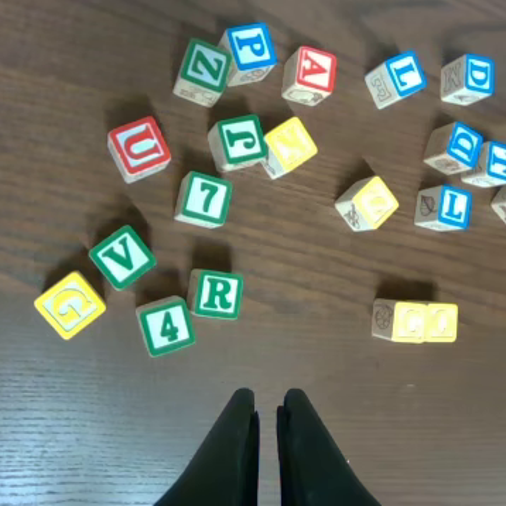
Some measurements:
<question>After the wrist spins the camera 180 degrees about its viewing axis, where does the yellow block located at column 375, row 201 appear, right or left?</question>
<answer>left</answer>
<question>If we want the yellow block located at column 375, row 201 and the yellow cube located at column 290, row 143 less likely to touch, which way should the yellow cube located at column 290, row 143 be nudged sideways in the picture, left or right?</question>
<answer>left</answer>
